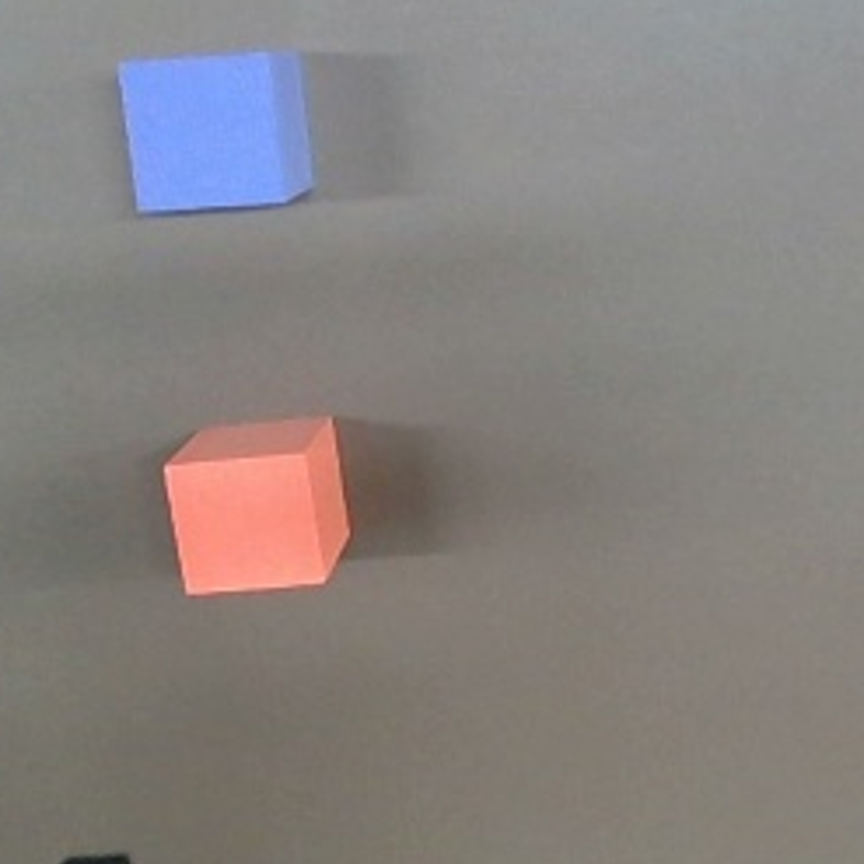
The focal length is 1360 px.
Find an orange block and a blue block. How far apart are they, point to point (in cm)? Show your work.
Orange block: at (257, 498), depth: about 58.6 cm
Blue block: at (218, 120), depth: about 54.6 cm
Gap in the image plane: about 15.6 cm
Depth gap = 58.6 - 54.6 = 4.0 cm
Distance = sqrt(gap in the image plane^2 + depth gap^2) = sqrt(15.6^2 + 4.0^2) = 16.1 cm
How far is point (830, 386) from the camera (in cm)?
63.9
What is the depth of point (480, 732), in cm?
68.2
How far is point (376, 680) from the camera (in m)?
0.674
